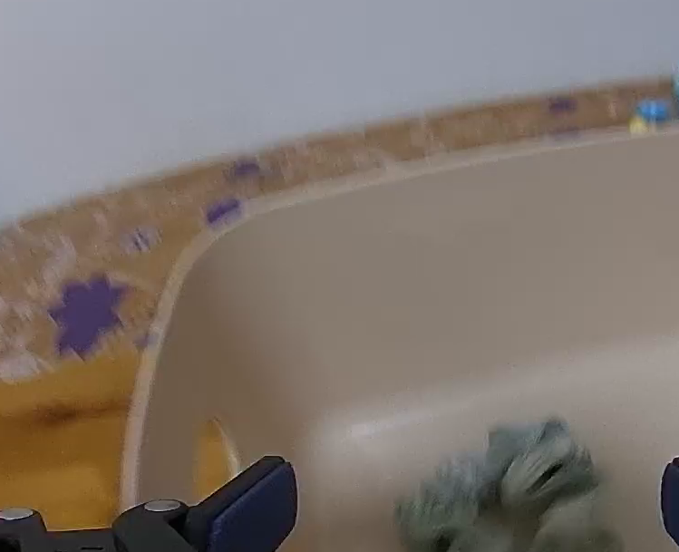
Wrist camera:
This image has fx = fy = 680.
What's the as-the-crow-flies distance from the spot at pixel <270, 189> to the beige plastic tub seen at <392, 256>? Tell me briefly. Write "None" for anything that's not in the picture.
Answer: roughly 24.7 cm
